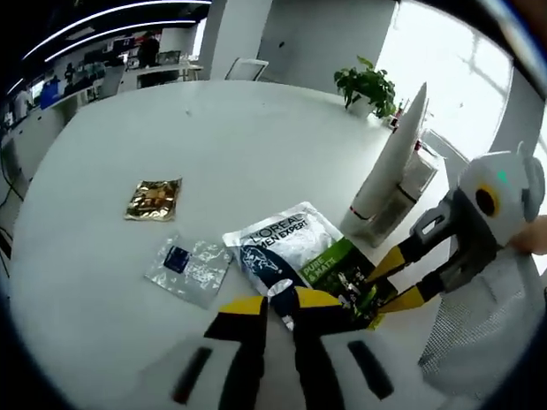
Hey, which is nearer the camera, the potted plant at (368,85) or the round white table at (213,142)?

round white table

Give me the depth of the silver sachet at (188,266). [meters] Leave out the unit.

0.143

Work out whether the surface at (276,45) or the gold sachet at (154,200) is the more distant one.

surface at (276,45)

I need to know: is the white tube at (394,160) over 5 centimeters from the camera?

Yes.

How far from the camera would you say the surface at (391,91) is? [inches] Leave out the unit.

27.9

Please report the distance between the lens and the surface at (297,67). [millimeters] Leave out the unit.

2415

